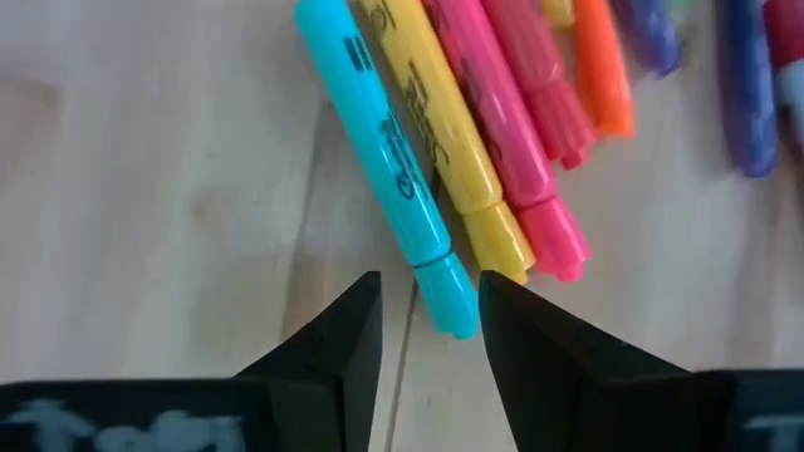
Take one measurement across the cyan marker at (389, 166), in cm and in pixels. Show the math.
Physical size ~ 1.7 cm
Edge pixels: (367, 177), (415, 155)
Size in the image = sqrt((415 - 367)**2 + (177 - 155)**2) = 53 px
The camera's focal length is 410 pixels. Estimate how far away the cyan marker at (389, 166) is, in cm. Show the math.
Distance = focal length * physical size / size in the image = 410 * 1.7 / 53 = 13.2 cm
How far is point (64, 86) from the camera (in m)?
0.138
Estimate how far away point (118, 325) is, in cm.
14.0
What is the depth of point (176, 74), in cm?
14.0
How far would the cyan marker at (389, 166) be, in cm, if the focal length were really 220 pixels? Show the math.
Distance = focal length * physical size / size in the image = 220 * 1.7 / 53 = 7.1 cm
